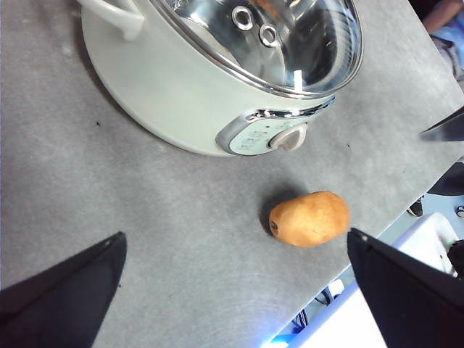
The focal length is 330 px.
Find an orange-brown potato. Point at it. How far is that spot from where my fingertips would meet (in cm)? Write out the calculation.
Where the fingertips would meet: pixel (237, 240), depth ≈ 13.3 cm
Orange-brown potato: pixel (307, 220), depth ≈ 33.6 cm
Forward = object depth − fingertip depth = 33.6 − 13.3 = 20.3 cm
Right of the fingertips ≈ 7.1 cm
Down from the fingertips ≈ 2.0 cm
Straight-line distance = √(forward² + right² + down²) = √(20.3² + 7.1² + 2.0²) = 21.6 cm
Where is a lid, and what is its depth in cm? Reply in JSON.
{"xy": [293, 48], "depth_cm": 39.3}
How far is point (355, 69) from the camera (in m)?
0.30
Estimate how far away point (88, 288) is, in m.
0.10
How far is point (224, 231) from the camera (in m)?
0.34
